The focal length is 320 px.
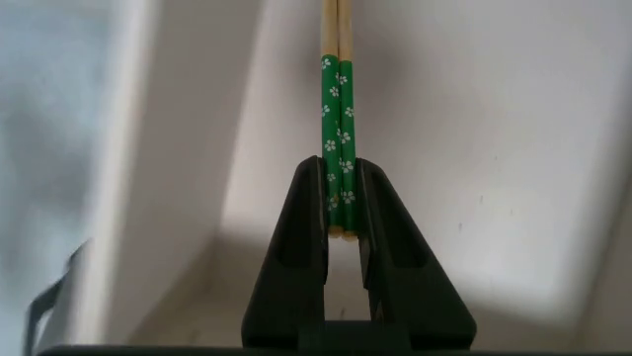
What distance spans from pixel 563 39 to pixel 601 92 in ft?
0.181

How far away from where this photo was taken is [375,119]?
0.965 feet

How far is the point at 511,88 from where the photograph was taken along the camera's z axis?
0.280 m

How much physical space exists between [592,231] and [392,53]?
227 mm

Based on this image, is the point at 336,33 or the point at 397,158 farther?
the point at 397,158

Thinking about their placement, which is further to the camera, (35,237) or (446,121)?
(35,237)

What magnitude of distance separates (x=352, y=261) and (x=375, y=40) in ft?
0.650

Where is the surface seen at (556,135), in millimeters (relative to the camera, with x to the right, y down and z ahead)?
(209, -35, 277)

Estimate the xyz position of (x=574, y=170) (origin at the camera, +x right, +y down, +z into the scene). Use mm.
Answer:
(224, -5, 276)

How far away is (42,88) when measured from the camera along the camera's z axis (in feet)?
2.629

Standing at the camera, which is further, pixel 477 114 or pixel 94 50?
pixel 94 50

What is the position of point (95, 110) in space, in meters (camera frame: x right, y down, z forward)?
(-0.530, -0.161, 0.778)

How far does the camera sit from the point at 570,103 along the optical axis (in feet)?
0.899

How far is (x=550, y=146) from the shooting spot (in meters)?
0.278

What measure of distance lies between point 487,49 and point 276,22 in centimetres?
18.7

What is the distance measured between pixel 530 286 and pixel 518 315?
2.8 centimetres

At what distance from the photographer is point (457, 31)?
28.1 cm

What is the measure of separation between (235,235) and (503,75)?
283mm

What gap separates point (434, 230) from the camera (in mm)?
286

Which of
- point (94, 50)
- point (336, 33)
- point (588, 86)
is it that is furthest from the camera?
point (94, 50)

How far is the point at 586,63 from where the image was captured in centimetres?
27.0

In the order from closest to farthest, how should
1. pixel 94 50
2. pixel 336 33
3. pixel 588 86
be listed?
pixel 336 33
pixel 588 86
pixel 94 50

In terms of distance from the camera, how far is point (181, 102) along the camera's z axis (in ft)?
0.677
